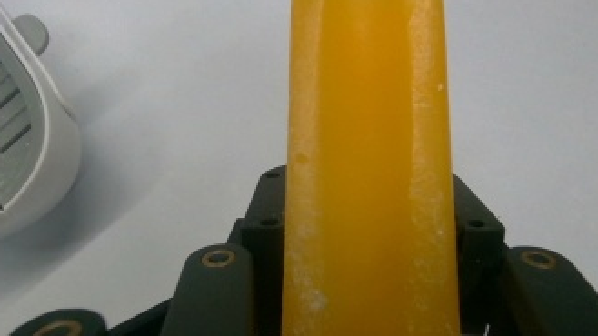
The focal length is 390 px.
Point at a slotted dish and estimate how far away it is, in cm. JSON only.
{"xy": [0, 144], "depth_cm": 16.4}
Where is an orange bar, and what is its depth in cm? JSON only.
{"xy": [368, 215], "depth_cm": 7.4}
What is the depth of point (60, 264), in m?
0.19
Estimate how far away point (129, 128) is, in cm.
20.8
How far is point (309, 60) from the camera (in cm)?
8.0
